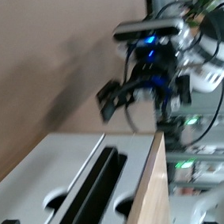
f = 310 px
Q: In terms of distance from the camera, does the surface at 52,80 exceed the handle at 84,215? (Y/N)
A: Y
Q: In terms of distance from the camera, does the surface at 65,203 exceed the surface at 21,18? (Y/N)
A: N
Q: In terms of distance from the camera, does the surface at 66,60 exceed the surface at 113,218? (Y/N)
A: Y
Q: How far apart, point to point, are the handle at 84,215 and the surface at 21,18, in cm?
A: around 32.1 cm
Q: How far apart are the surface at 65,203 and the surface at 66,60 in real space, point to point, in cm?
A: around 34.6 cm
